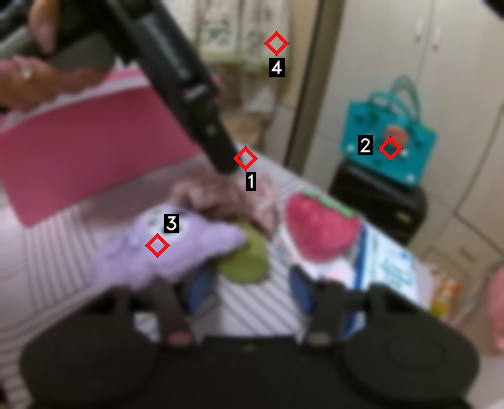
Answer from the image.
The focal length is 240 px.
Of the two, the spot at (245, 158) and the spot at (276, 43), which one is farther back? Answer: The spot at (276, 43)
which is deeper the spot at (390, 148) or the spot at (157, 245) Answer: The spot at (390, 148)
